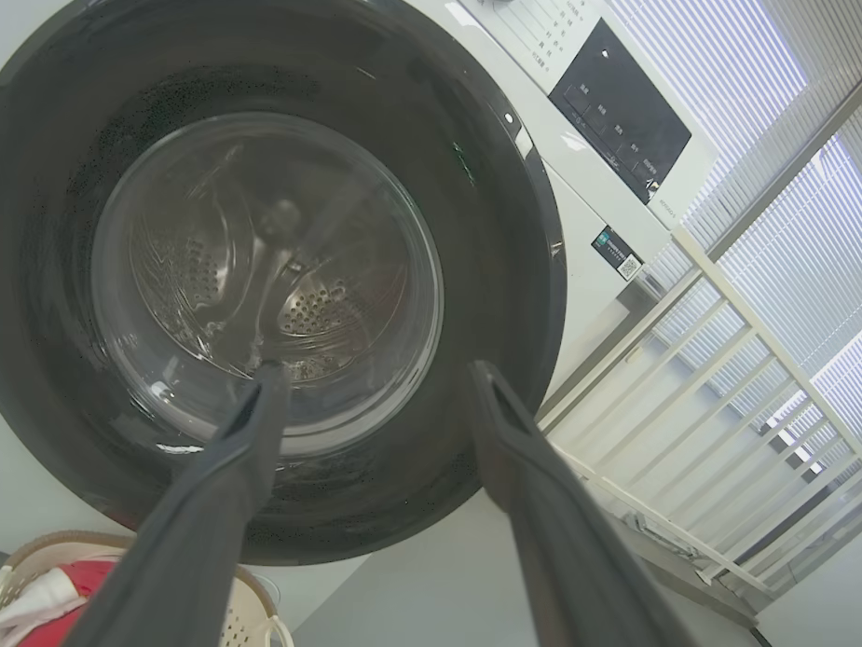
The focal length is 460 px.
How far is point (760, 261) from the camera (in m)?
1.667
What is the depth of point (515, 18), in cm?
37.6
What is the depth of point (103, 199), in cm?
38.3
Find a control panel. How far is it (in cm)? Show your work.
Location: (622, 116)
Opposite edges: (589, 142), (653, 85)
Apparent span = √((653 − 589)² + (142 − 85)²) = 86 px
Physical span ≈ 8.4 cm
Distance from the camera = focal length × physical span ÷ apparent span = 460 × 8.4 ÷ 86 = 44.9 cm
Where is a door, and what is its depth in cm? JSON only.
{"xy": [22, 256], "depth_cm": 36.3}
